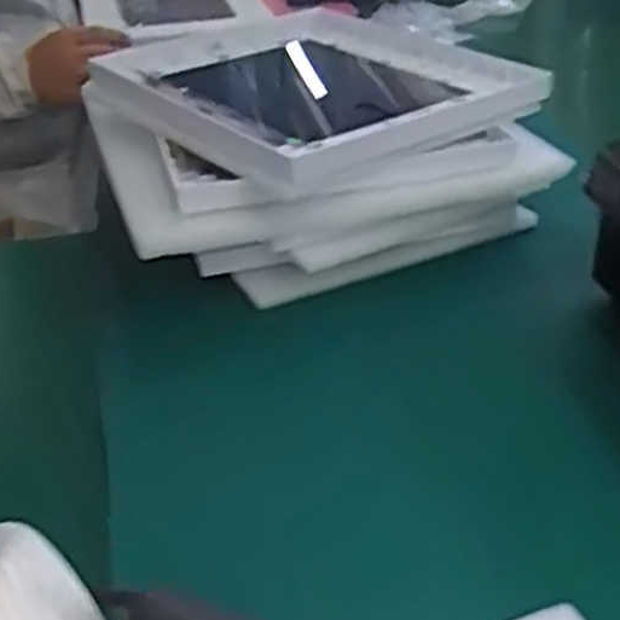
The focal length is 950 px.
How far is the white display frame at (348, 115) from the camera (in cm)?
79.7
